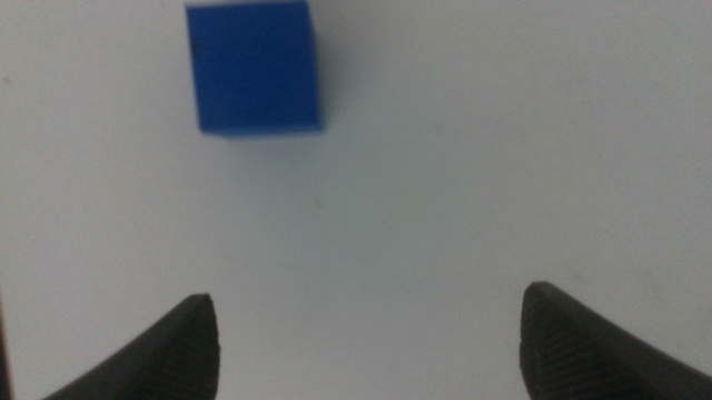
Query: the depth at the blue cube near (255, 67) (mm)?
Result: approx. 204 millimeters
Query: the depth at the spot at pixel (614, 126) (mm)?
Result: approx. 260 millimeters
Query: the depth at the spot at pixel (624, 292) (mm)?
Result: approx. 263 millimeters
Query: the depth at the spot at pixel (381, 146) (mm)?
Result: approx. 258 millimeters
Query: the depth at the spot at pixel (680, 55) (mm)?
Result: approx. 260 millimeters
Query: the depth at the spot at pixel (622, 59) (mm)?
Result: approx. 259 millimeters
